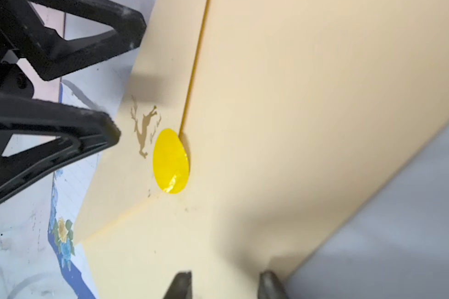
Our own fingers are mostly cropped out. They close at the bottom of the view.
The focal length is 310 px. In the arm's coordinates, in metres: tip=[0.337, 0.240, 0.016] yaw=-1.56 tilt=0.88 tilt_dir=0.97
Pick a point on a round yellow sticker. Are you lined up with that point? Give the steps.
Round yellow sticker: at (172, 161)
Spot straight below the gripper: (245, 282)
Gap right in the image ~ -0.041 m
Gap up in the image ~ 0.032 m
Image right, in the arm's axes = (cos(yaw), sin(yaw)) = (cos(-1.56), sin(-1.56)) = (0.011, -1.000)
Image up, in the arm's axes = (-sin(yaw), cos(yaw)) = (1.000, 0.011)
Move = gap right * image right + gap up * image up = -0.041 * (0.011, -1.000) + 0.032 * (1.000, 0.011) = (0.032, 0.041) m
New position = tip + move = (0.337, 0.240) + (0.032, 0.041) = (0.369, 0.281) m
Length of the move = sqrt(0.032**2 + 0.041**2) = 0.052 m
Lined up (within 0.02 m)? 0.052 >= 0.02, so no
